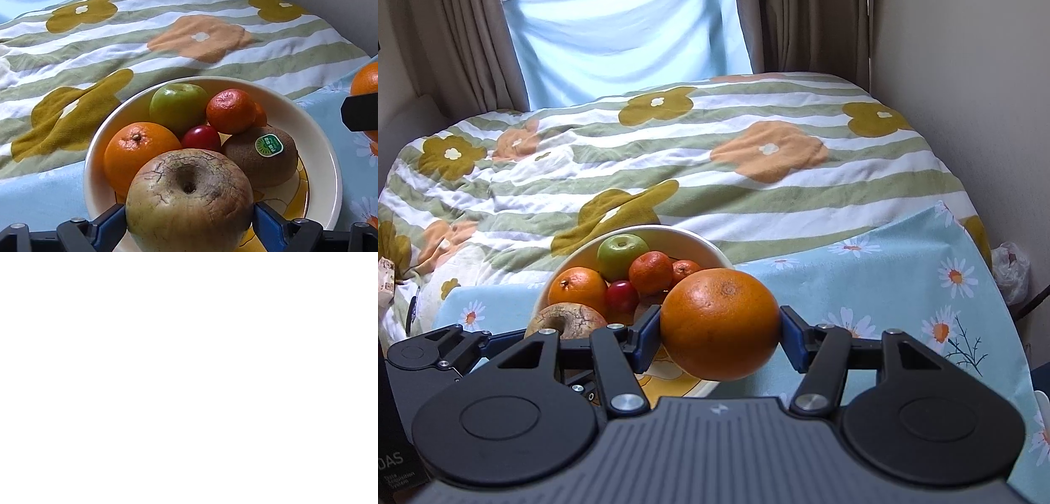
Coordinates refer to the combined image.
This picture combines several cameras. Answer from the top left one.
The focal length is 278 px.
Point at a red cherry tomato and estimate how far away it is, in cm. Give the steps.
Pixel: (201, 138)
Edges: (184, 134), (220, 139)
Span in the image = sqrt((220 - 184)**2 + (139 - 134)**2) = 36 px
True span ~ 2.8 cm
Distance = focal length * true span / span in the image = 278 * 2.8 / 36 = 21.6 cm
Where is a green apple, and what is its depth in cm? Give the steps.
Pixel: (178, 107)
Edges: (149, 106), (204, 113)
Span in the image = sqrt((204 - 149)**2 + (113 - 106)**2) = 55 px
True span ~ 4.6 cm
Distance = focal length * true span / span in the image = 278 * 4.6 / 55 = 23.3 cm
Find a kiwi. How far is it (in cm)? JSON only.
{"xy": [263, 155], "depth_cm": 19.9}
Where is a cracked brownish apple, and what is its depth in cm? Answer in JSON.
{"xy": [189, 207], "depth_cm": 12.5}
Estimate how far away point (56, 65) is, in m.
0.680
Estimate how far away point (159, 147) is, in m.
0.192
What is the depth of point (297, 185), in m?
0.219
